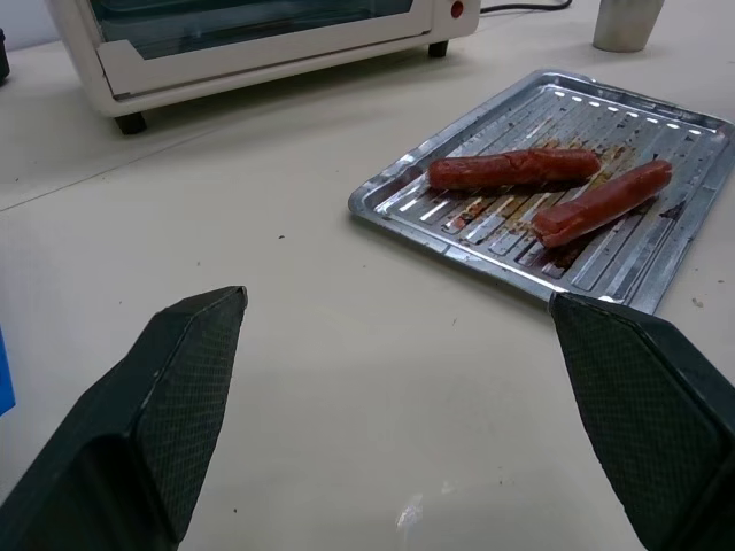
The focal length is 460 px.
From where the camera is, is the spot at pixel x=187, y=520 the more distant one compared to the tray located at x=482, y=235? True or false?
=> False
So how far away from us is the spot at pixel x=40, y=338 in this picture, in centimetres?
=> 18.5 centimetres
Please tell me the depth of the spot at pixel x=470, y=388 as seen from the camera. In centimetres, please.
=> 16.0 centimetres
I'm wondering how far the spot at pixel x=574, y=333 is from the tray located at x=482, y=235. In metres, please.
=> 0.134 metres
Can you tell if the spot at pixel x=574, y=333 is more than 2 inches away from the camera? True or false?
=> True
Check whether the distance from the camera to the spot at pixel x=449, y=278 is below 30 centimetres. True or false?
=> True
